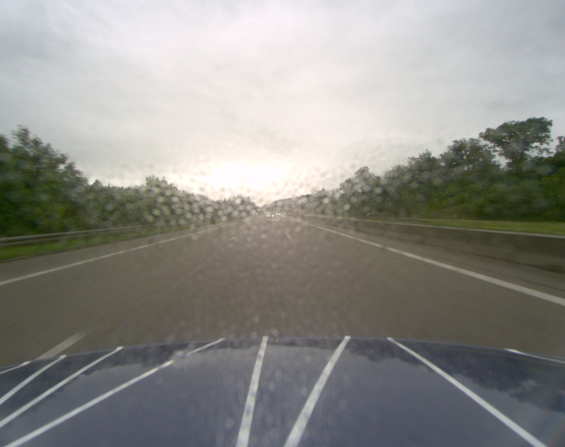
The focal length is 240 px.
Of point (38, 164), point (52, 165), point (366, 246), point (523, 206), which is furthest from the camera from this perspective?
point (523, 206)

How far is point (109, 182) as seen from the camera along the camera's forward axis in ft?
164

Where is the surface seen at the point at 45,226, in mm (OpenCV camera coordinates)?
(-15297, 176, 14531)

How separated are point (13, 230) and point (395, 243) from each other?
69.3 ft

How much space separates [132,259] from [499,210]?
7482 centimetres

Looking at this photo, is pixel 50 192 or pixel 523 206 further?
pixel 523 206

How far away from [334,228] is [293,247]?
12354 millimetres

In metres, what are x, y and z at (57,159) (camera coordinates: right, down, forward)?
(-20.25, -5.67, 20.12)

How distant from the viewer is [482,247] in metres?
8.42

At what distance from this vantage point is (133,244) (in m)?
13.6

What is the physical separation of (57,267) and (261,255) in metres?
7.03

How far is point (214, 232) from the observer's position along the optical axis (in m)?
21.1

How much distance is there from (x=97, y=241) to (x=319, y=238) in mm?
13621

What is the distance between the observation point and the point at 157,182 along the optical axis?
33080 mm

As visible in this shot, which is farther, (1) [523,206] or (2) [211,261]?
(1) [523,206]

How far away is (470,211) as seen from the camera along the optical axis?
6761cm

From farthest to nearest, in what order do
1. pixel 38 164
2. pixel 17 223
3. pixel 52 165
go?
pixel 52 165 → pixel 38 164 → pixel 17 223

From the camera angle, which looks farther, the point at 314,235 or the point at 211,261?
the point at 314,235

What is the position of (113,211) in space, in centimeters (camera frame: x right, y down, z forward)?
(-1606, -117, 2177)

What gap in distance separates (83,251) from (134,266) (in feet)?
18.3

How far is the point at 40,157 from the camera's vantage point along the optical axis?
17.4 m

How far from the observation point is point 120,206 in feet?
74.2

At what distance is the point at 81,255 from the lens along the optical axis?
987 cm
